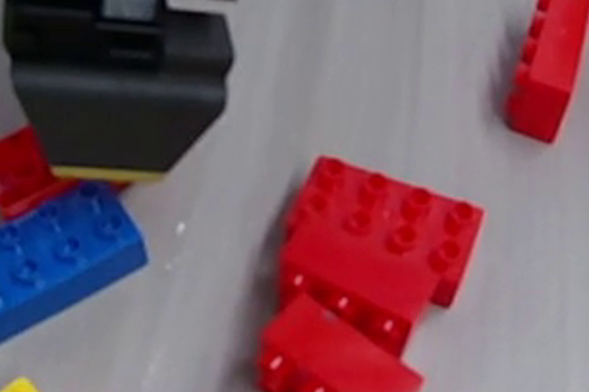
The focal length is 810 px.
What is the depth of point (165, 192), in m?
0.301
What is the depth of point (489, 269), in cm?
26.4
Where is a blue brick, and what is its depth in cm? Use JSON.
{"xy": [62, 253], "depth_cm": 26.0}
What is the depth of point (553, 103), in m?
0.282
